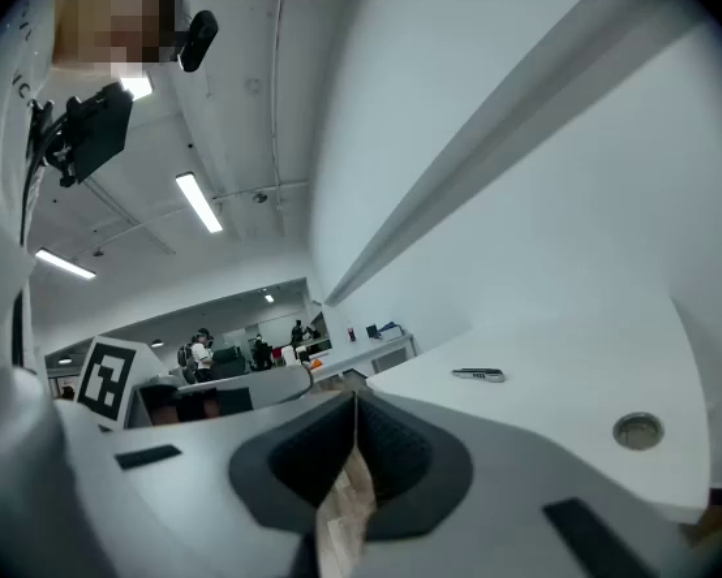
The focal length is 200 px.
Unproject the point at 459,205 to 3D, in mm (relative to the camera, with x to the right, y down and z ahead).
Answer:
(463, -395, 839)

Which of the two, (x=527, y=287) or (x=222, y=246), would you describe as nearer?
(x=527, y=287)

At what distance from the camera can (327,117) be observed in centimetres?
149.9

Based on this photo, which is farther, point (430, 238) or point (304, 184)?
point (304, 184)

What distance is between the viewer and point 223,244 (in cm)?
347.2

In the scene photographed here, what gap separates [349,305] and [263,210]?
2.253 m

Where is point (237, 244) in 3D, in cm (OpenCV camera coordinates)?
(-250.2, -93.5, 355.6)

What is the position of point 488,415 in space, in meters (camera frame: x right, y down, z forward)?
(0.233, 0.228, 0.285)

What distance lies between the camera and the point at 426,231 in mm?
1077

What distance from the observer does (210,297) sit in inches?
125.82

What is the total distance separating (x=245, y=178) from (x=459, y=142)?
2.865 metres

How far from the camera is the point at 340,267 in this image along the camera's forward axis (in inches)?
83.39

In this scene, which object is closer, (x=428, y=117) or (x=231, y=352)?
(x=428, y=117)

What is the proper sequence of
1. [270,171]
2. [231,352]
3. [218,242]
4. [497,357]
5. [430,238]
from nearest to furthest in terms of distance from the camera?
[497,357] < [430,238] < [231,352] < [270,171] < [218,242]

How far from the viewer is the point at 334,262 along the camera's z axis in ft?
7.598

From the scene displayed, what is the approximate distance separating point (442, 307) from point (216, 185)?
302.6 centimetres

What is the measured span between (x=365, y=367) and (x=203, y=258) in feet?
12.304

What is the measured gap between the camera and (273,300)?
4580mm

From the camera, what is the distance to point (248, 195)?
2.618m

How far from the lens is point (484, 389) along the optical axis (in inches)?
14.63

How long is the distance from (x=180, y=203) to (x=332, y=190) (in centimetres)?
237.0

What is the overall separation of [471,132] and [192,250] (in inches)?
186.78

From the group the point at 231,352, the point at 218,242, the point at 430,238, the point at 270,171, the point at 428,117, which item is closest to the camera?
the point at 428,117
